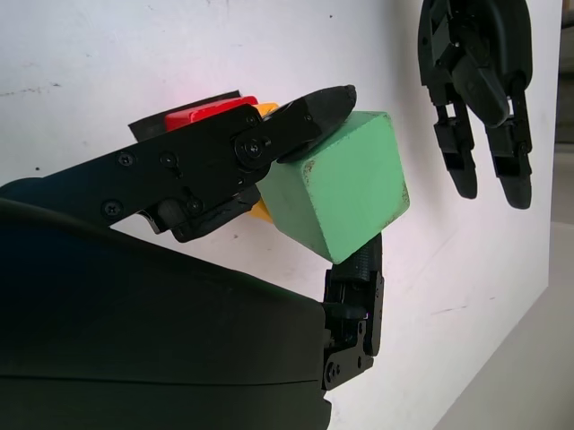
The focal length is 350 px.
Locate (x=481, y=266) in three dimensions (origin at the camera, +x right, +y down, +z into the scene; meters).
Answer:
(0.312, 0.085, 0.586)

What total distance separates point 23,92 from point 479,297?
2.170 feet

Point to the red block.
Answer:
(202, 114)

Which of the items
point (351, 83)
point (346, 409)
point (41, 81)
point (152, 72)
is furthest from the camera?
point (346, 409)

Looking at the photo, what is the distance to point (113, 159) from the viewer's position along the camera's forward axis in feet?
0.237

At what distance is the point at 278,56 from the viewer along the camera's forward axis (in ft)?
0.930

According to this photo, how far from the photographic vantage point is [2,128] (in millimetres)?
192

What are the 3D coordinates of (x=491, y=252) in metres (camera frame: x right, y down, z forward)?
(0.340, 0.062, 0.603)

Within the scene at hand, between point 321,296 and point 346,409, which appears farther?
point 346,409

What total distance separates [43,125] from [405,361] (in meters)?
0.500

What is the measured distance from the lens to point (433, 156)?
1.450 feet

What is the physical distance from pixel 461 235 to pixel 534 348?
39.7 centimetres

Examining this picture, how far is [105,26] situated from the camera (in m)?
0.210

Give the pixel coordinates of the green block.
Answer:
[336,184]

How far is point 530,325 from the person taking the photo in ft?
2.483

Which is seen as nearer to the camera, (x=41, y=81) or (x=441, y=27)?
(x=41, y=81)

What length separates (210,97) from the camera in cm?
25.7

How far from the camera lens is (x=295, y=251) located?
33.5cm

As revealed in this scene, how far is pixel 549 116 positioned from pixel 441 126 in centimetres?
43.0
